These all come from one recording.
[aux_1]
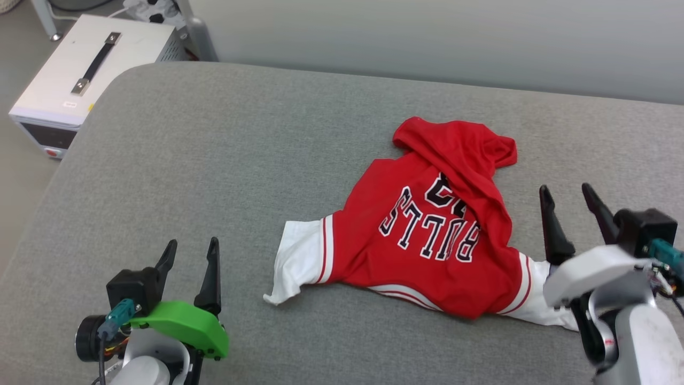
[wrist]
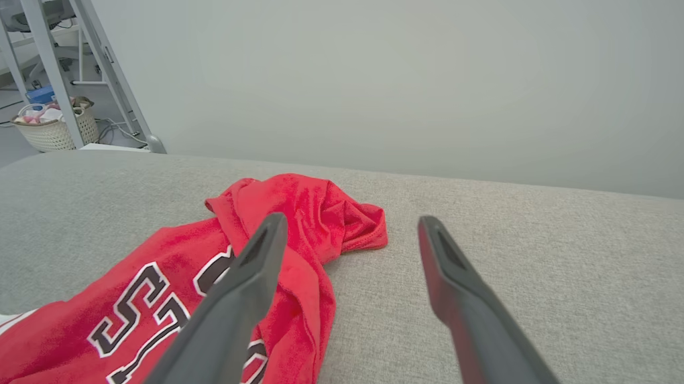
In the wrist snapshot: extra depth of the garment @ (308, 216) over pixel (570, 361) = 67 millimetres
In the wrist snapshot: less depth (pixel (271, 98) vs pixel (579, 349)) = Pixel (579, 349)
